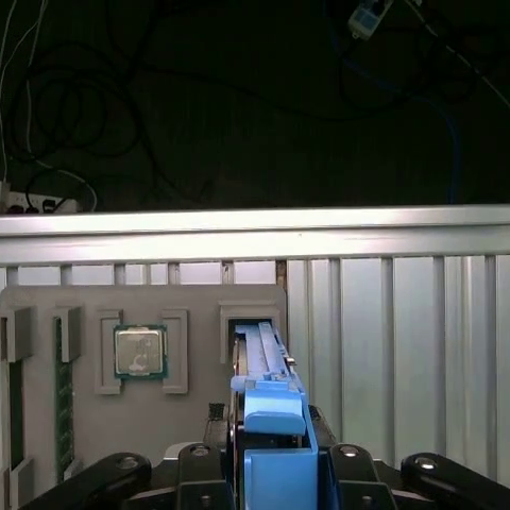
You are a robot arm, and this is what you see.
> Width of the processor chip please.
3 centimeters
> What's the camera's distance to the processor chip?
The camera is 29 centimeters from the processor chip.
